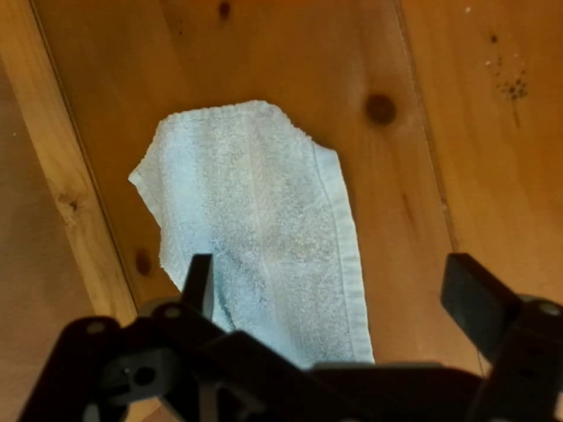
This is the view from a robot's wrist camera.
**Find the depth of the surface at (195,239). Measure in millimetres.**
329 millimetres

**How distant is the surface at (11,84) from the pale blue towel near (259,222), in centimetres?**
25.2 centimetres

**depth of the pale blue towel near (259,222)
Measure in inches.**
11.9 inches

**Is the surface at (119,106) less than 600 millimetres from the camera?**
yes

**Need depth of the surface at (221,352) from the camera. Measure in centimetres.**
9.1 centimetres

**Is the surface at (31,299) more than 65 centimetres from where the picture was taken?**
no

